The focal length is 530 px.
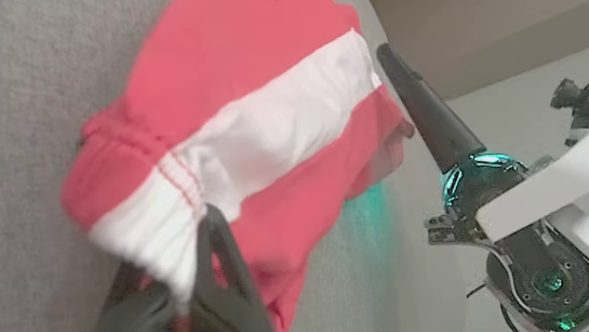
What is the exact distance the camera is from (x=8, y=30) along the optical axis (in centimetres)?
14.3

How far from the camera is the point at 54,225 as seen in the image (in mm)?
142

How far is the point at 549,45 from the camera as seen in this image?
1.062m

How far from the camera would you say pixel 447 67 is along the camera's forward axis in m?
1.015

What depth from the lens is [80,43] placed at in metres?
0.169

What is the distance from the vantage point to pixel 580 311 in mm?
325

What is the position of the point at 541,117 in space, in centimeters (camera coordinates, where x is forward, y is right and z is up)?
(116.9, 48.2, 9.6)

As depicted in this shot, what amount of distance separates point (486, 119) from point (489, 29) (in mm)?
287

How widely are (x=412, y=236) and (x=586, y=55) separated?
84.2 cm

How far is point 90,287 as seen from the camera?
0.149m

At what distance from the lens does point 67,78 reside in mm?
160

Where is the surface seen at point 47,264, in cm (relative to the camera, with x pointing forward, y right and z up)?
(13.7, -6.8, -2.8)

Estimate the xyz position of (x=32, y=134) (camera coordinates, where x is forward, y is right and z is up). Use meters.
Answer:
(0.142, -0.075, 0.009)

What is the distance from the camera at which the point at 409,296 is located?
0.446 meters
